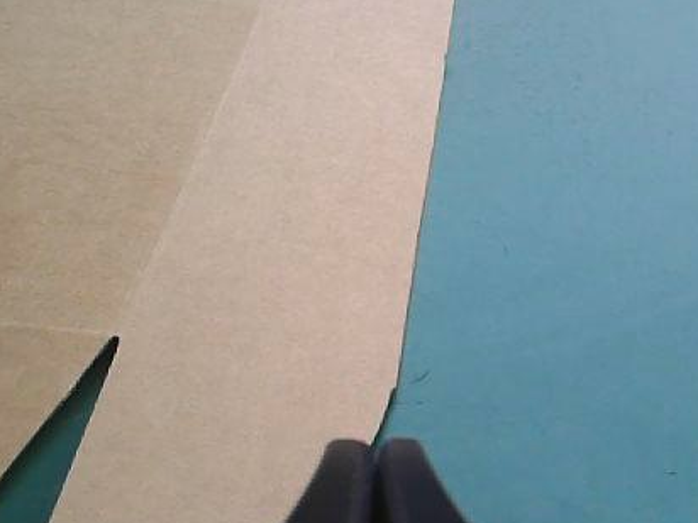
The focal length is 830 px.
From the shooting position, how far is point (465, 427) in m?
0.285

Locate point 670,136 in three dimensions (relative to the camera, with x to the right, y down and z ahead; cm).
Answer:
(14.8, -5.8, 38.7)

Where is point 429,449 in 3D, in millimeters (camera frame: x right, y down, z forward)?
(27, 63, 279)

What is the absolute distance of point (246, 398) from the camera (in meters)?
0.291

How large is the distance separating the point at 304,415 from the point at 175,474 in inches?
1.83

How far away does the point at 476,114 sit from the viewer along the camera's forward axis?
39.8 cm

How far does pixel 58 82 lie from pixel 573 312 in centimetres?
26.6

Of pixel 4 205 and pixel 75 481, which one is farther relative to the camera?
pixel 4 205

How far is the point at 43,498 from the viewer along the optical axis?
0.267 m

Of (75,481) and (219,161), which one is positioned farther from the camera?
(219,161)

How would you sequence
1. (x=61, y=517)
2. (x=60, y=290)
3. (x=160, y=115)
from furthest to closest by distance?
(x=160, y=115) > (x=60, y=290) > (x=61, y=517)

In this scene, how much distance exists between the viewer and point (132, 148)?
0.380 metres

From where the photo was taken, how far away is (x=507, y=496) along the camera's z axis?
268 mm

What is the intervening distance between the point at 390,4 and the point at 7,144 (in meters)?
0.212

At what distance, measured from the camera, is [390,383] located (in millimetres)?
296

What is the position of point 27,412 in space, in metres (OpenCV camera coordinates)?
(-0.109, 0.051, 0.287)

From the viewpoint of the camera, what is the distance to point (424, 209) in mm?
356

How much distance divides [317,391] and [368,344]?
2.8 centimetres

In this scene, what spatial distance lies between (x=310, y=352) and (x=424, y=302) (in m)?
0.049

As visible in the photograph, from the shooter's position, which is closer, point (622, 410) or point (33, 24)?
point (622, 410)

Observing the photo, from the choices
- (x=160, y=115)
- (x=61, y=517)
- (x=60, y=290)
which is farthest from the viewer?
(x=160, y=115)

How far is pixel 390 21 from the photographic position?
45.1cm

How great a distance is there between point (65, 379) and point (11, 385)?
1.8 centimetres
